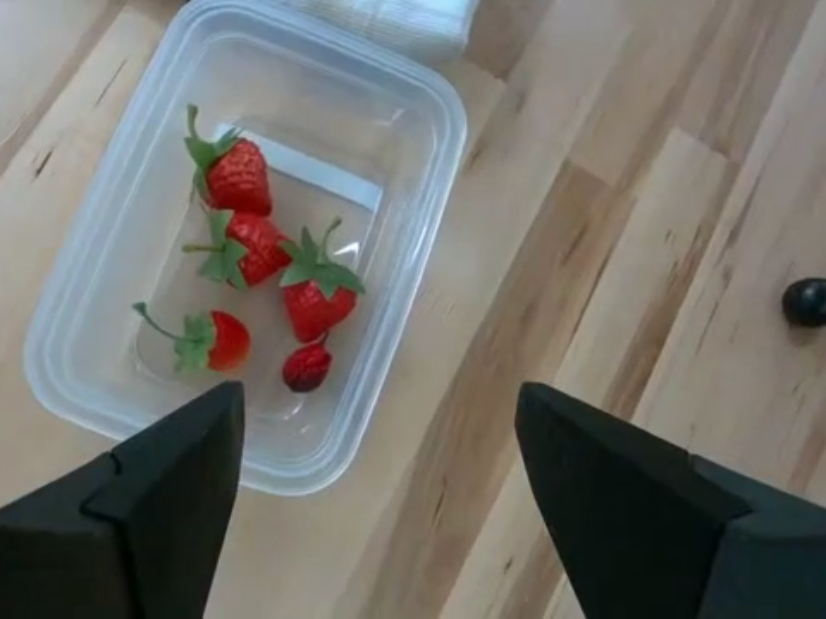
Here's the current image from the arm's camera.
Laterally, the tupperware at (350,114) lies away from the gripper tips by 6 mm to the left.
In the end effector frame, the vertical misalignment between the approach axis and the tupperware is 54 mm up.
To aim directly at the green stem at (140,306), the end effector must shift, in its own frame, down.
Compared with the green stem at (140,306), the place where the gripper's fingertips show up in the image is lower.
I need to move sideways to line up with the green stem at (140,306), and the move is 99 mm to the left.
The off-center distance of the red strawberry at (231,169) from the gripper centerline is 56 mm to the left.
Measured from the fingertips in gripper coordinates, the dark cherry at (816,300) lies 223 mm to the right, 30 mm down and 161 mm forward.
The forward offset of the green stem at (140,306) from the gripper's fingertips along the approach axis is 136 mm.
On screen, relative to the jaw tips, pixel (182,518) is lower.
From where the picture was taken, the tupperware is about 272 mm away.
